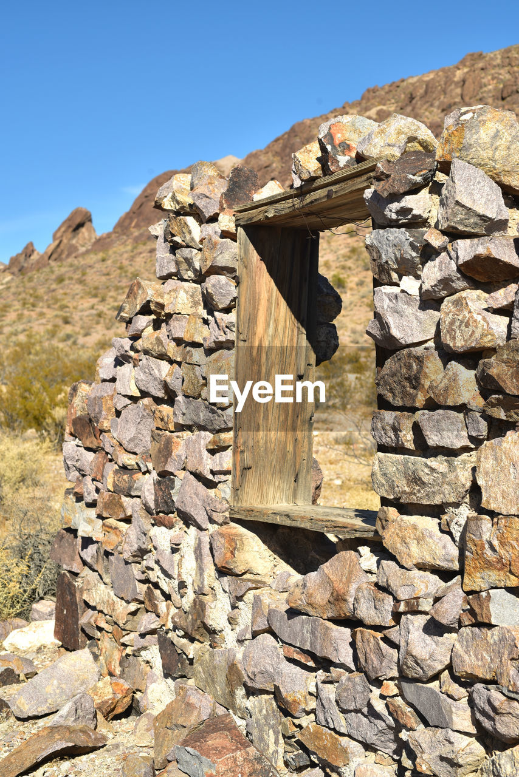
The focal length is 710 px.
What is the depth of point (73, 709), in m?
4.258
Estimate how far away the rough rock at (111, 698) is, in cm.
448.0
